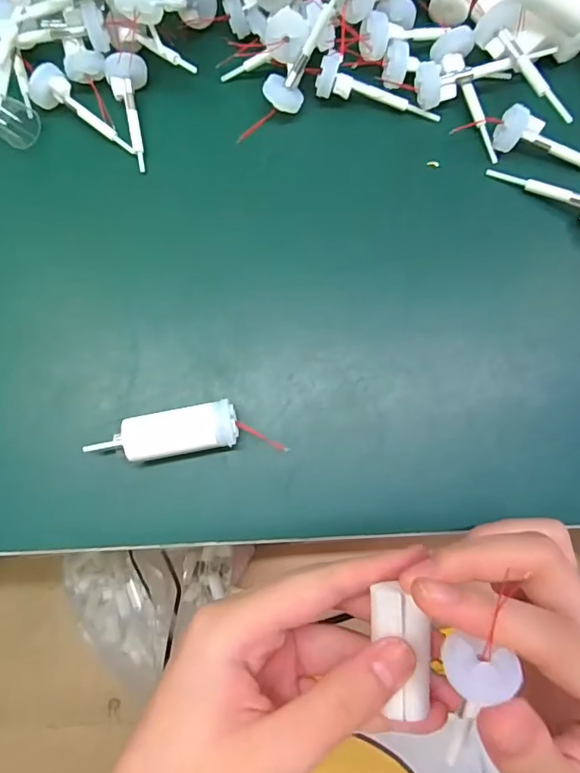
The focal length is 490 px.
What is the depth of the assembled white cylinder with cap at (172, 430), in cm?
22.4
